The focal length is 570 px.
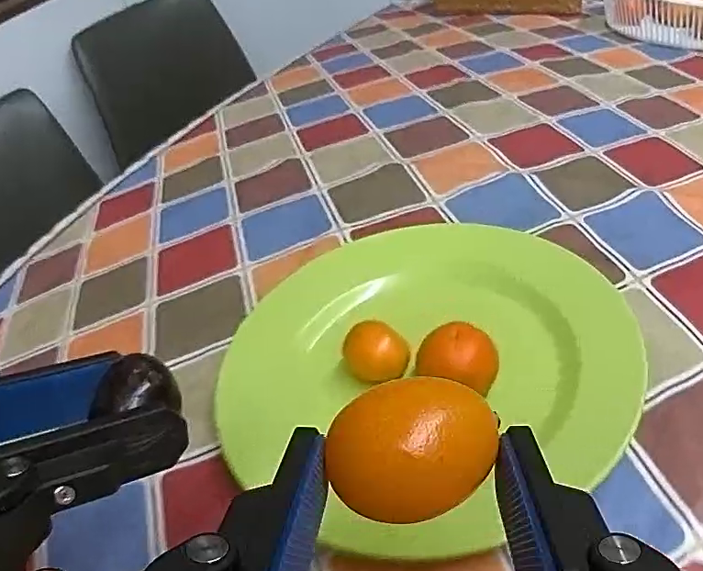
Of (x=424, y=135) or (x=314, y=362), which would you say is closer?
(x=314, y=362)

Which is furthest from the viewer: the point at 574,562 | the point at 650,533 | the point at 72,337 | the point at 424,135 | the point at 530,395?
the point at 424,135

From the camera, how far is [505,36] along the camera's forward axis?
734 millimetres

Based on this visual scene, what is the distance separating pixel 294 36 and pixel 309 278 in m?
1.364

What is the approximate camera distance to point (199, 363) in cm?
33.6

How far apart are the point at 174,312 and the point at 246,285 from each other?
5.4 centimetres

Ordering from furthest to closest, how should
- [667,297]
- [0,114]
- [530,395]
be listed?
1. [0,114]
2. [667,297]
3. [530,395]

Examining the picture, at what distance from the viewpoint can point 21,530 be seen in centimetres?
9.0

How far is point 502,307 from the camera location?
0.310 m

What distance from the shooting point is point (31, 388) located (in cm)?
14.2

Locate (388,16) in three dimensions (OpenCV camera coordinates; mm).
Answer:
(58, -487, 942)

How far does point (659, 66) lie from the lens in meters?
0.569

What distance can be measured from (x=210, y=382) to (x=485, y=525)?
0.602 ft

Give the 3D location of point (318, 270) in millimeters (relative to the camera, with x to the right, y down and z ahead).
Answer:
(-21, -9, 350)

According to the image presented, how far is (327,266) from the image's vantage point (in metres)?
0.350

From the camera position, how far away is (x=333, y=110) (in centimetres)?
61.0

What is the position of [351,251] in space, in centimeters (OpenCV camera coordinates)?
(0.0, -2.2, 35.7)

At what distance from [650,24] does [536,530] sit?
0.792 metres

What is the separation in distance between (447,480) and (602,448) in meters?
0.137

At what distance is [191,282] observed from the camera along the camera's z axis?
1.335ft

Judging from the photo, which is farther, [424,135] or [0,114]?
[0,114]

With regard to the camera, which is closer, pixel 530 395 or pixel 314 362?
pixel 530 395

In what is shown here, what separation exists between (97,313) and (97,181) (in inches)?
23.23
